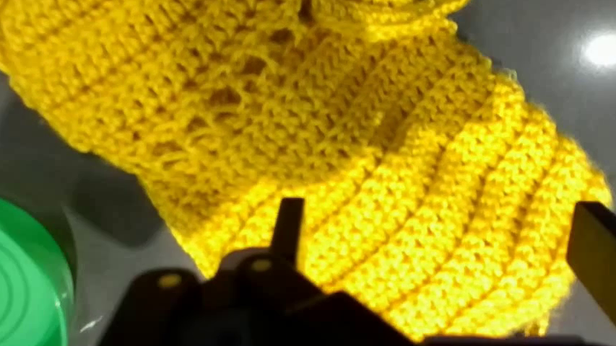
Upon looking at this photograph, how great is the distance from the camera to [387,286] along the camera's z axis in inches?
8.77

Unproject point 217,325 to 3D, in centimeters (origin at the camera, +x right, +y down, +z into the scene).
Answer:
(-1.6, 2.8, 9.9)

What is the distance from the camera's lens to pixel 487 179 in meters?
0.232

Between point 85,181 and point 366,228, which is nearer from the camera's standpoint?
point 366,228

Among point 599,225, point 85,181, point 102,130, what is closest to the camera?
point 599,225

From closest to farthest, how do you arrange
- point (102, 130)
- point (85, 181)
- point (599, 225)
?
point (599, 225) → point (102, 130) → point (85, 181)

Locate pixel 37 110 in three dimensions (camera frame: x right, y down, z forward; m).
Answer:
(-0.109, -0.025, 0.222)

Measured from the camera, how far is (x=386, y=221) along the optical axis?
0.727ft

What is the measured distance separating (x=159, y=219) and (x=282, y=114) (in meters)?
0.085

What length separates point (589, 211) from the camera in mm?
134

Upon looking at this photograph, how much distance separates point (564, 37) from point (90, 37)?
216 millimetres

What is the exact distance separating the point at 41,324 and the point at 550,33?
0.911 feet

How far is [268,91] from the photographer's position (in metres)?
0.215

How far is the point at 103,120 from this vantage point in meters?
0.215

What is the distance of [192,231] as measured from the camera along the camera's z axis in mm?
225

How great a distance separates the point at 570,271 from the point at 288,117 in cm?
12.3

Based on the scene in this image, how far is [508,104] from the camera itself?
0.231 m

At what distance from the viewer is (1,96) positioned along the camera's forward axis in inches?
9.44

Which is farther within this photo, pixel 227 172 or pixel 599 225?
pixel 227 172

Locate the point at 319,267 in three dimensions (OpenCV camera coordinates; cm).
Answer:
(0.3, 2.1, 11.7)

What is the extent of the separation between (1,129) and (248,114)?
0.113 metres

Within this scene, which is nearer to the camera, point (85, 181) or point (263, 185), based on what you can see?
point (263, 185)
